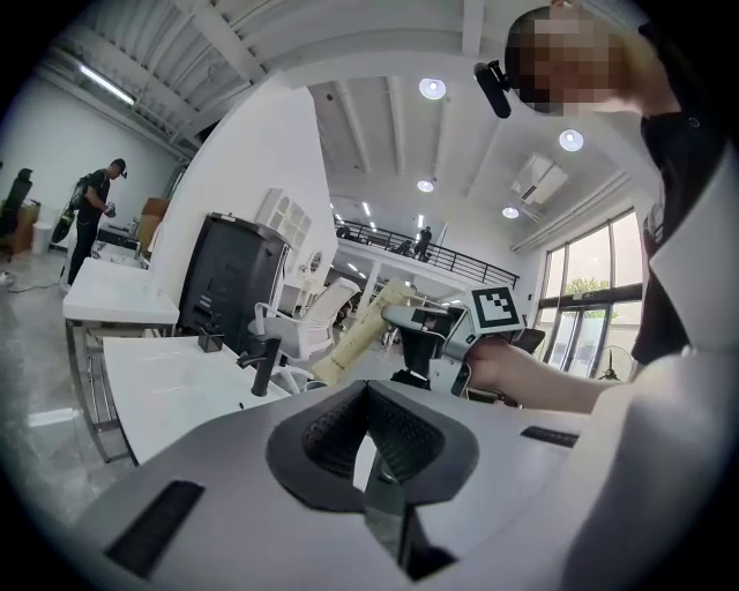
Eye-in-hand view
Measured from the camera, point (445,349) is 7.5 in away.
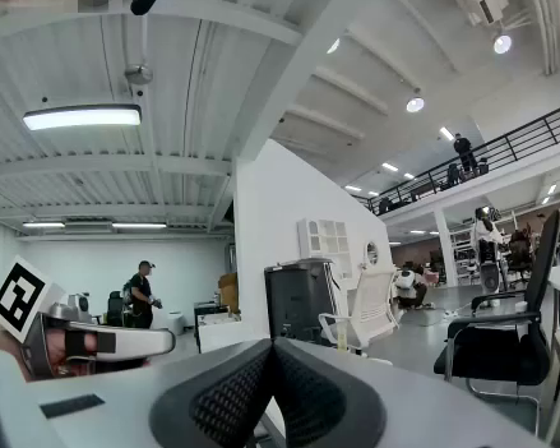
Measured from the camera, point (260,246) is 81.8 in away.
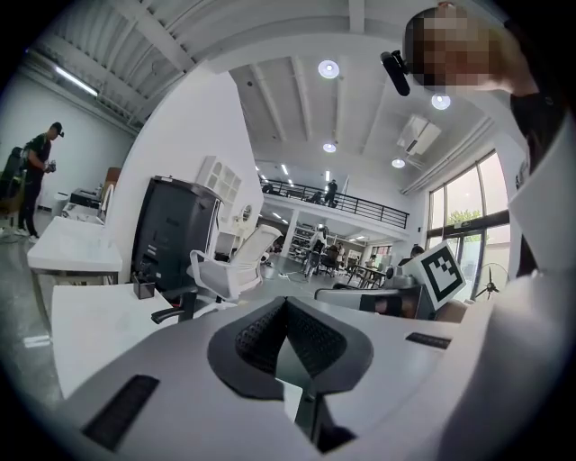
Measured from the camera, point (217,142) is 86.1 in away.
